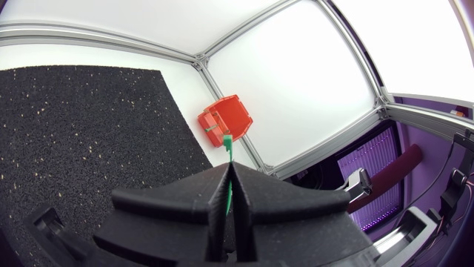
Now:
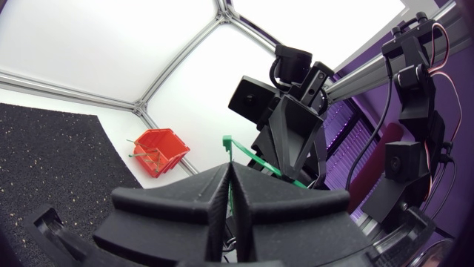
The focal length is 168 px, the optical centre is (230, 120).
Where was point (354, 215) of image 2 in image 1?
[354, 215]
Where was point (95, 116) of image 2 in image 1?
[159, 72]
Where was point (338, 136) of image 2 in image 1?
[365, 134]
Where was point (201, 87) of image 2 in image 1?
[273, 58]
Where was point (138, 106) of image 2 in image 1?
[199, 60]
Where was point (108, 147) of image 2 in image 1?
[175, 112]
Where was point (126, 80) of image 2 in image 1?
[194, 32]
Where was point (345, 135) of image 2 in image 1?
[373, 136]
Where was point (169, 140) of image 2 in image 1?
[234, 108]
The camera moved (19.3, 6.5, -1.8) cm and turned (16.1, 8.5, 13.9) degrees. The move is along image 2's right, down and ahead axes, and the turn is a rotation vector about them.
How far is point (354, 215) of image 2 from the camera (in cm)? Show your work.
In image 1: (354, 215)
Lens distortion: too large to triangulate
Depth ≈ 187.2 cm
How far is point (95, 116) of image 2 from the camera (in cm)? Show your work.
In image 1: (159, 72)
Lens distortion: too large to triangulate
Depth ≈ 49.8 cm
